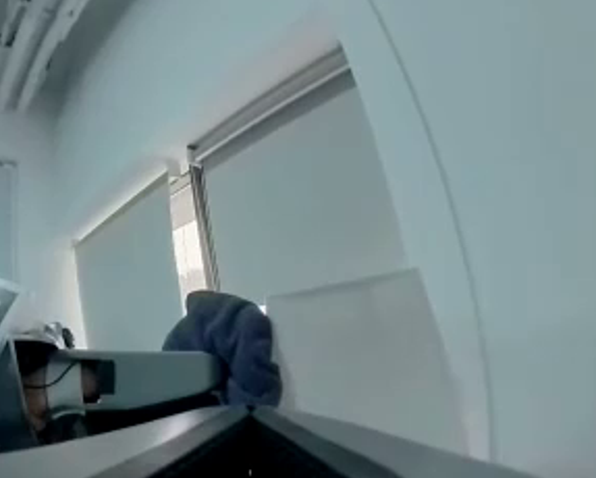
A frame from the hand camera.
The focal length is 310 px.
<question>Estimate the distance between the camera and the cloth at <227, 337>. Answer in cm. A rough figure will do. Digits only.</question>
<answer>20</answer>
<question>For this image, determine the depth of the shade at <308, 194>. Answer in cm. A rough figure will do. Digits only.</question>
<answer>89</answer>
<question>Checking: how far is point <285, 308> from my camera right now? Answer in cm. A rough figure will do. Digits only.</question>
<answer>20</answer>
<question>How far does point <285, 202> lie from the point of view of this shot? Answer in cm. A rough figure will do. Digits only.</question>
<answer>94</answer>
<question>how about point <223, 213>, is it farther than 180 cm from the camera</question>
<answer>no</answer>
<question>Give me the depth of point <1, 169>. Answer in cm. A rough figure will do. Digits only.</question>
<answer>157</answer>
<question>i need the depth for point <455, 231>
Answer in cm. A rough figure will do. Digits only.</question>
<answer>52</answer>
